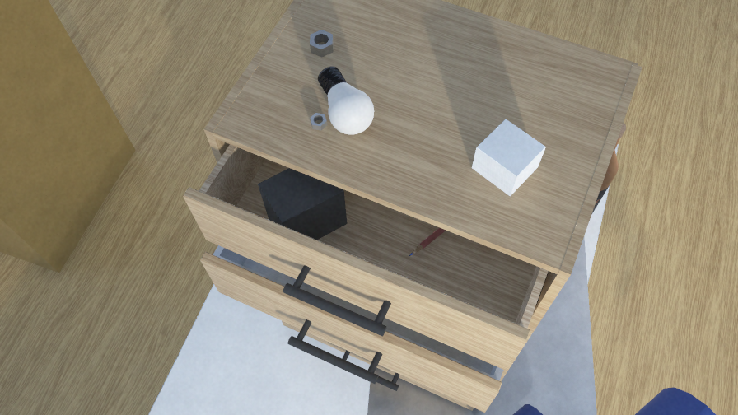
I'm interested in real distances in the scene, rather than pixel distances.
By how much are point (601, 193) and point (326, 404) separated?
0.625 metres

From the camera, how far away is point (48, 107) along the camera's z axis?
178.6 cm

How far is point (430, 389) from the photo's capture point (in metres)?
1.169

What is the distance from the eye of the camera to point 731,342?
1.931 meters

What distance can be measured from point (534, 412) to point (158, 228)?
57.38 inches

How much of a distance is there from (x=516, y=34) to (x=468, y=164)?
0.189m

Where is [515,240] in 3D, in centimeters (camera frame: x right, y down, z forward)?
(14.2, 3.2, 65.1)

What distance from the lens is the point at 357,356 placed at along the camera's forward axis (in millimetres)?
1198

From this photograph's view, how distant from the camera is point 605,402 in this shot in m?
1.856

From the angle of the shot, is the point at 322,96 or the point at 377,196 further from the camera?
the point at 322,96

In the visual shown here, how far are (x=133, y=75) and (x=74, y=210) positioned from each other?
0.625 metres

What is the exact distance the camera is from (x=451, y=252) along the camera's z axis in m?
0.775

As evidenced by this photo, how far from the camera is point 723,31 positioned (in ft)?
8.155

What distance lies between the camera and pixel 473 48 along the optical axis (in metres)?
0.766

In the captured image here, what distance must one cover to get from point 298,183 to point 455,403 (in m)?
0.619

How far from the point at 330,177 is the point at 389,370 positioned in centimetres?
59.6

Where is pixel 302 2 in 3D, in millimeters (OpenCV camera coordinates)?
(-79, -246, 804)

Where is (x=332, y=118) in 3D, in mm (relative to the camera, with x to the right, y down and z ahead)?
(-37, -91, 685)

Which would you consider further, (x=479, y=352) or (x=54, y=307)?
(x=54, y=307)

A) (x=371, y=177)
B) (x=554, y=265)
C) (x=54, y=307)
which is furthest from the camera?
(x=54, y=307)

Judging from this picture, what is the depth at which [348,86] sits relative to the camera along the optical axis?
695mm

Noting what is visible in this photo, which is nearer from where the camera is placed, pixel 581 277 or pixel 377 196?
pixel 377 196

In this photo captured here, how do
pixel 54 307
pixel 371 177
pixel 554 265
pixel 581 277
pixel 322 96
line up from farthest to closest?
pixel 54 307 → pixel 581 277 → pixel 322 96 → pixel 371 177 → pixel 554 265
